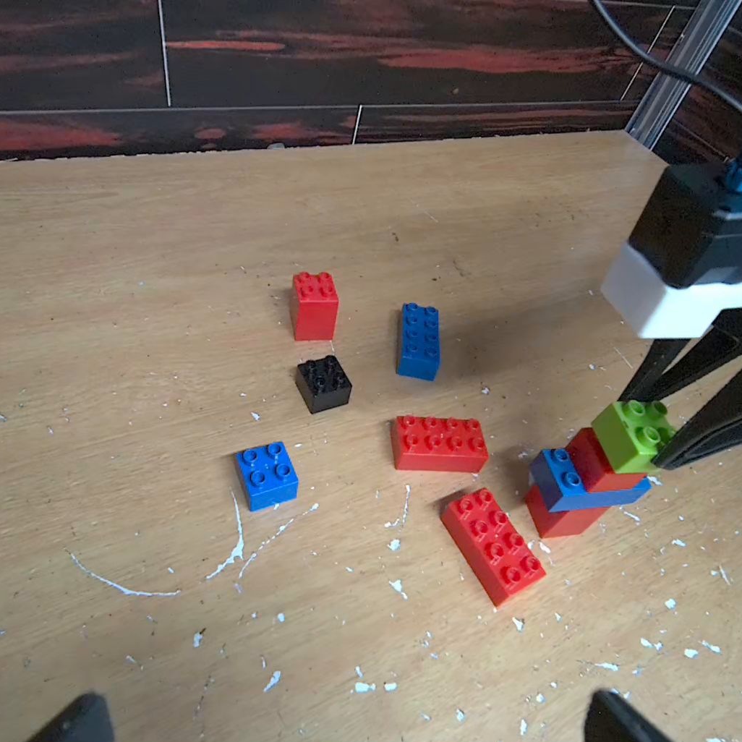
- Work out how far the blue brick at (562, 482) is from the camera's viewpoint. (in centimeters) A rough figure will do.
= 29
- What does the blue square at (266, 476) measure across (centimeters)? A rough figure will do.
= 3
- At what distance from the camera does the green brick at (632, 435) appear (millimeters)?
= 252
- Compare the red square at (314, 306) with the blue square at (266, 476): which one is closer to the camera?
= blue square
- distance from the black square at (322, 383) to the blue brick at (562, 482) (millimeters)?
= 168
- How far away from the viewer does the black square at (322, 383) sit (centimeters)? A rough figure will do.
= 35
